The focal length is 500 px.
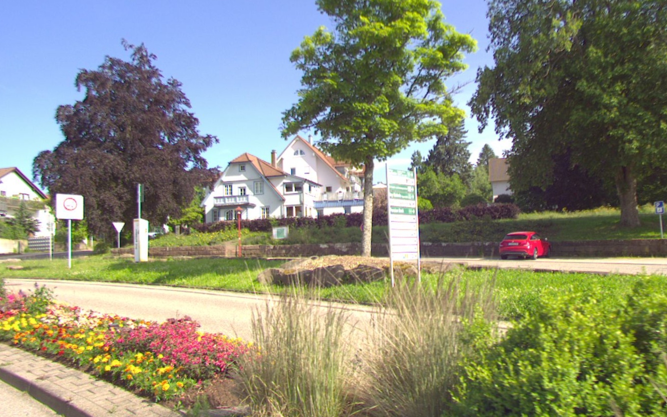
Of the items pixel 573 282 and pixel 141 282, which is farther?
pixel 141 282

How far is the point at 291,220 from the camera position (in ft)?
167

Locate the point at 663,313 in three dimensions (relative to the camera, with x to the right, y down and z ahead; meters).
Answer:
(4.67, 1.45, 6.69)

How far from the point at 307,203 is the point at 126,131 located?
19725 millimetres

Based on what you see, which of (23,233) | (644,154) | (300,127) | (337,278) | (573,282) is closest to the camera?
(573,282)

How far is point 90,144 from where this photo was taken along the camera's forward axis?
41.9 meters

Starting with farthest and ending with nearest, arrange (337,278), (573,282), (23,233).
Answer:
(23,233)
(337,278)
(573,282)

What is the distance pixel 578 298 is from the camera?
26.2 ft

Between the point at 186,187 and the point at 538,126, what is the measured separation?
28.8 m

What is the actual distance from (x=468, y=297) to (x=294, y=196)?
47.4 m

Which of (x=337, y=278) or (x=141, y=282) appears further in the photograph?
(x=141, y=282)

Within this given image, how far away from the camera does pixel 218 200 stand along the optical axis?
185 ft

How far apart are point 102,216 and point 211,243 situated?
9.11 metres

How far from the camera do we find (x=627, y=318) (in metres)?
6.71

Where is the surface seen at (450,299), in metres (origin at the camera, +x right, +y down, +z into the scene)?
(2.18, 1.64, 9.14)

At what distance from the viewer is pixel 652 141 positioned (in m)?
23.5

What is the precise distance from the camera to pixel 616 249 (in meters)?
25.8

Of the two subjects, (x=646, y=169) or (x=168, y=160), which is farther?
(x=168, y=160)

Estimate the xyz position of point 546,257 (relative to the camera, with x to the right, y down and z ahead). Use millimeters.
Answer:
(11721, 2625, 26598)

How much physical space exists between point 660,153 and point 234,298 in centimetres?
2192

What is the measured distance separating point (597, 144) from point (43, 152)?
40.8 metres

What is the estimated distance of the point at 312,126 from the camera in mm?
15330

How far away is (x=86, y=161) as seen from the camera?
40481 millimetres
